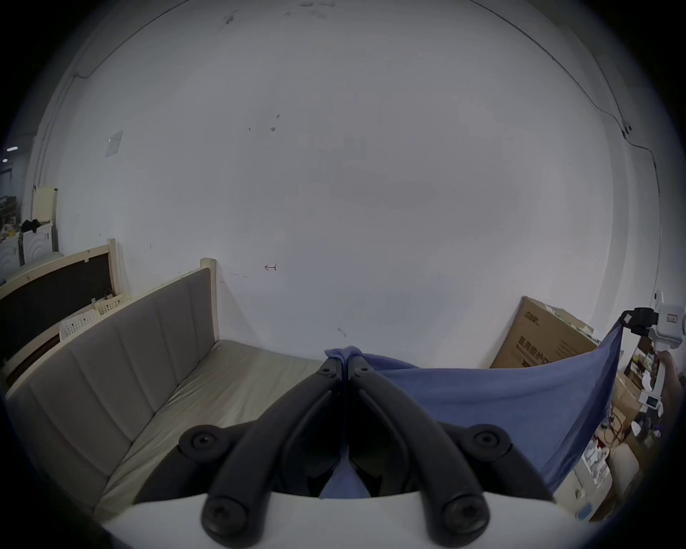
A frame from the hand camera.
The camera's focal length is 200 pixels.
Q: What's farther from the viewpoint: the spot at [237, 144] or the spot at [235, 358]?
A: The spot at [235, 358]
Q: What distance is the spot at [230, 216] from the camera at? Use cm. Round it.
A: 72 cm
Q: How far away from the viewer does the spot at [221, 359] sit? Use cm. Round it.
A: 72 cm
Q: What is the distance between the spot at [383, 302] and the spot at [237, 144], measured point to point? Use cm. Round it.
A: 89 cm
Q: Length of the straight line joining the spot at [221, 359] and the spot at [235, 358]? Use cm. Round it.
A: 6 cm
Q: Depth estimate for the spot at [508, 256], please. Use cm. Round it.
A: 75 cm
